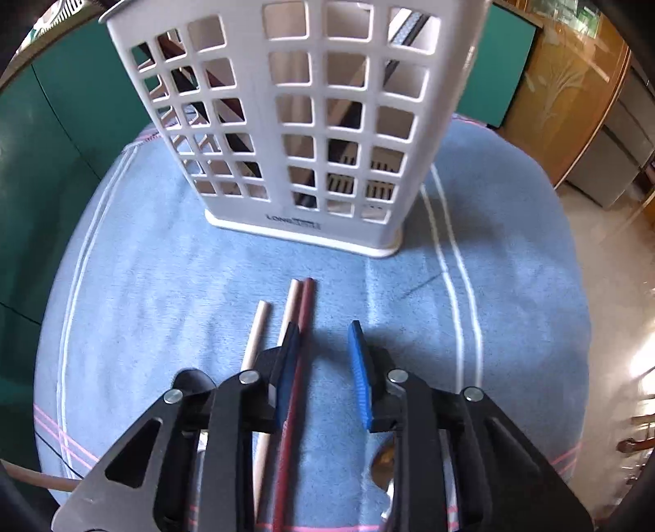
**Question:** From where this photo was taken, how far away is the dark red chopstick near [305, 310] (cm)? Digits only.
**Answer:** 13.7

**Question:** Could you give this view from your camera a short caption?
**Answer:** A robot gripper over chopsticks and spoons beside a white utensil basket.

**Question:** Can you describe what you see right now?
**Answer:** My two black gripper fingers reach over a blue cloth where chopsticks and spoons lie in front of a white plastic basket holding more utensils.

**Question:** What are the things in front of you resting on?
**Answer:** A blue cloth with white stripes

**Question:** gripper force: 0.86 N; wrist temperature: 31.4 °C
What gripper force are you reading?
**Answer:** 0.86 N

